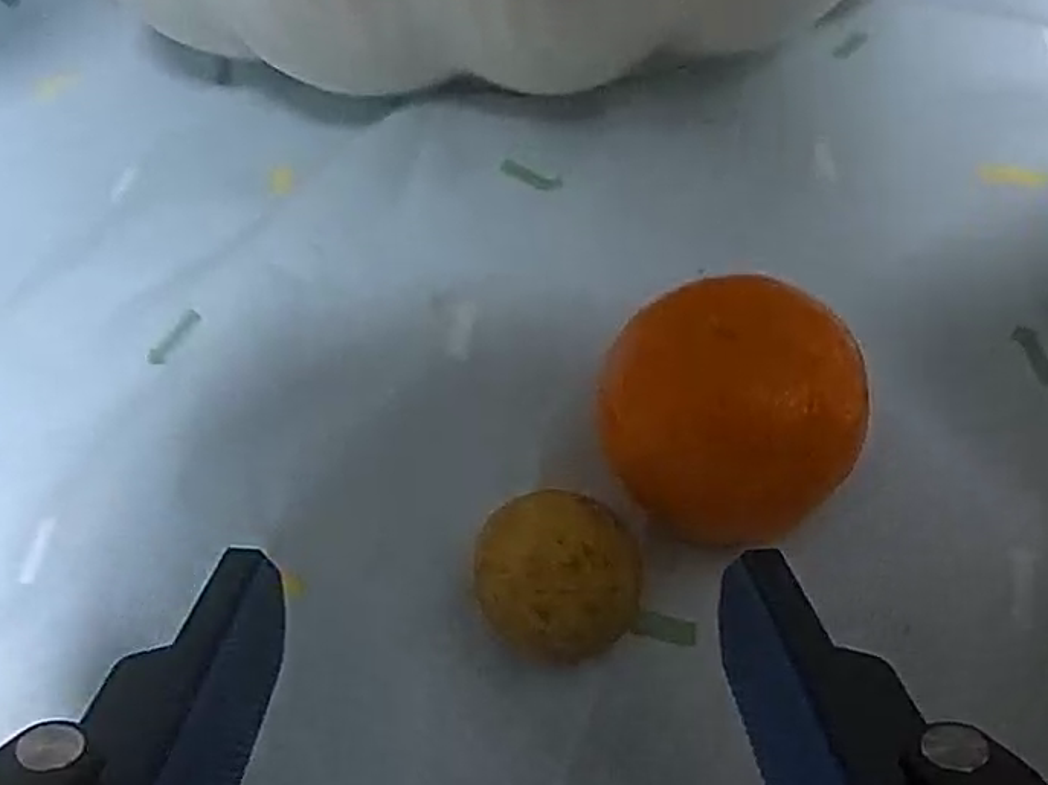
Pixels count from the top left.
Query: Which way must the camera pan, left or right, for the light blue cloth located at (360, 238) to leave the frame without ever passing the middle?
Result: right
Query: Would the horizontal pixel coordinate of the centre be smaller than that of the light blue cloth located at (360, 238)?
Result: no
